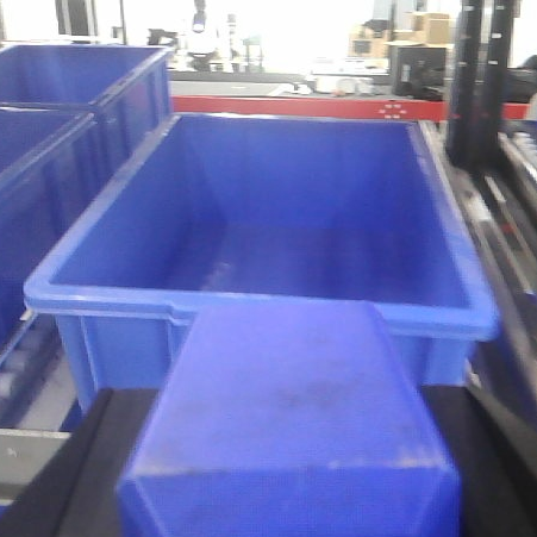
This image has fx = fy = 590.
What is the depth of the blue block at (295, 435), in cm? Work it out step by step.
Real span ~ 3.7 cm
Edge pixels: (139, 435), (439, 435)
Span in pixels = 439 - 139 = 300 px
Distance from the camera = focal length * real span / span in pixels = 590 * 3.7 / 300 = 7.3 cm
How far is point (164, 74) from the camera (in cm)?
120.3
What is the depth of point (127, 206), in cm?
61.3
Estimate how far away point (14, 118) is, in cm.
82.4
